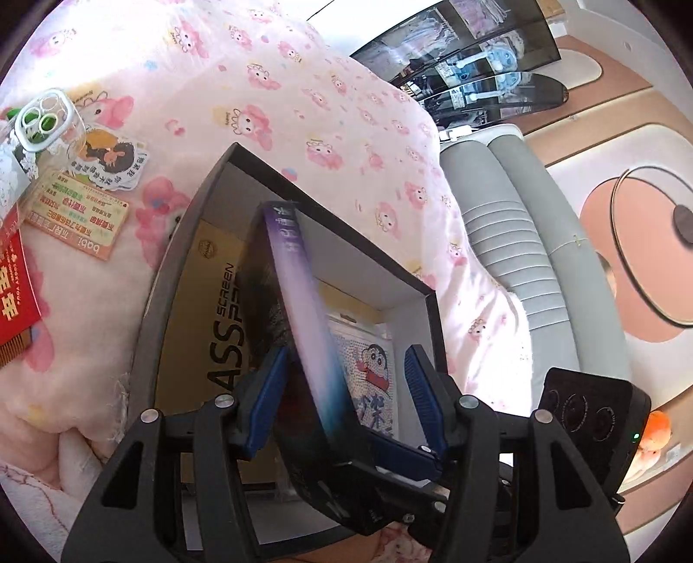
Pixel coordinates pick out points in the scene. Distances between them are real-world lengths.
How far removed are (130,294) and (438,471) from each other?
0.248 meters

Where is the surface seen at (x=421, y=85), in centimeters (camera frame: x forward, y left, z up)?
(148.9, -57.3, 147.7)

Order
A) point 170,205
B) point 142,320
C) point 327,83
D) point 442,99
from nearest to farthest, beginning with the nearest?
point 142,320
point 170,205
point 327,83
point 442,99

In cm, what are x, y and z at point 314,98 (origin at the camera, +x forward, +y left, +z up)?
(51.8, 6.8, 44.7)

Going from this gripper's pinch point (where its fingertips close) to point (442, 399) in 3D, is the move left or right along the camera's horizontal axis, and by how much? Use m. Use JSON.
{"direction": "right", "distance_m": 0.035}

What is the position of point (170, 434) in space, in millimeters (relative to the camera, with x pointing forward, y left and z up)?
(63, 56, -48)

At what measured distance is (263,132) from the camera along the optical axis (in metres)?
0.345

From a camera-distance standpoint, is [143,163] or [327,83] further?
[327,83]

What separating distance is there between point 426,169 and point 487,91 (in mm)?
1512

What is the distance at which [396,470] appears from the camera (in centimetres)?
12.1

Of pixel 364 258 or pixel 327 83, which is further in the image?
pixel 327 83

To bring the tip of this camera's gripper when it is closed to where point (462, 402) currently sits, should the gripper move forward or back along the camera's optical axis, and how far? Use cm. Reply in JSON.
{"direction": "back", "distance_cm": 5.4}

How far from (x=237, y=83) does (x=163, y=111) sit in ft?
0.576

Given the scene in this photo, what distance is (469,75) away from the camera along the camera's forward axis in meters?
1.312

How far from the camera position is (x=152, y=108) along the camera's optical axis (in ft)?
0.650

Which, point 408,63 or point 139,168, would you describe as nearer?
point 139,168

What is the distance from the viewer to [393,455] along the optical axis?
0.126 meters

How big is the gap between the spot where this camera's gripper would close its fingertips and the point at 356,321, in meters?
0.218

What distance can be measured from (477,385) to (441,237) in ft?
1.264

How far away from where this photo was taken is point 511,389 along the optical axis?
1.832ft

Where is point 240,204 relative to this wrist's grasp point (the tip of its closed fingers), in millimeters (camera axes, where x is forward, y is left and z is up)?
(74, 86, 104)

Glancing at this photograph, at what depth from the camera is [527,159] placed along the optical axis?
97.5 centimetres

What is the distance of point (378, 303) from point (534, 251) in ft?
2.757

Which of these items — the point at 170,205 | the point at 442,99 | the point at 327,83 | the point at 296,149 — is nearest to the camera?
the point at 170,205

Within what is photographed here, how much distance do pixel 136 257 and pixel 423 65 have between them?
2.015 meters

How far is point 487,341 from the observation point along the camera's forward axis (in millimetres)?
569

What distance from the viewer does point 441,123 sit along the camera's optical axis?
169.0cm
